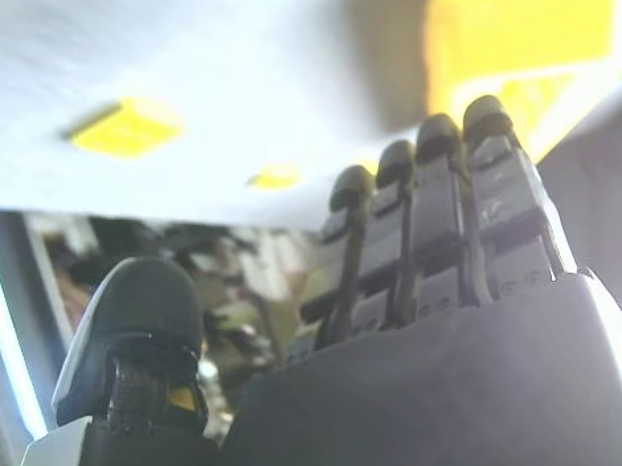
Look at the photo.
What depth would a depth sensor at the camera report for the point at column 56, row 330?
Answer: around 50.4 cm
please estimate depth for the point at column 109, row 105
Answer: around 25.3 cm
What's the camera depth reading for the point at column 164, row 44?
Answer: around 22.2 cm
